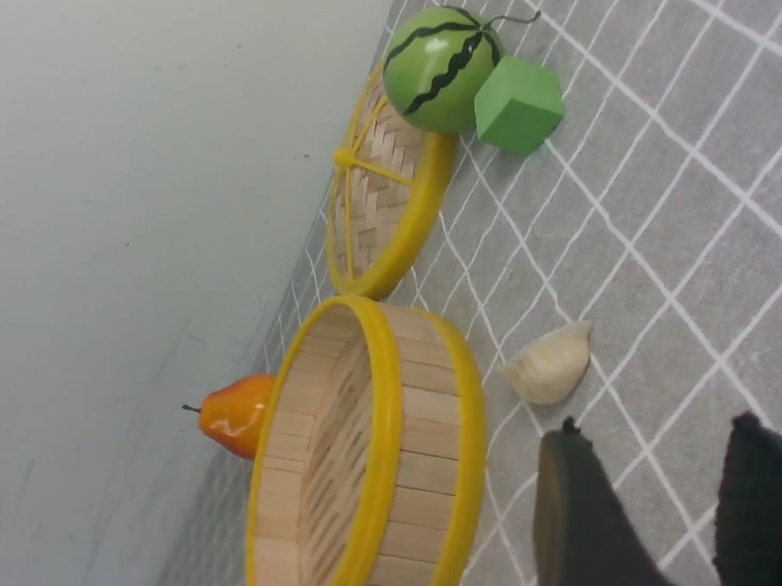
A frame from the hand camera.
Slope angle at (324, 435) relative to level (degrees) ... 6
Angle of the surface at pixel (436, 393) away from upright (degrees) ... 1
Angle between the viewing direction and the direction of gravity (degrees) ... 67
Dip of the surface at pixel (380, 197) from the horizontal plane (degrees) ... 17
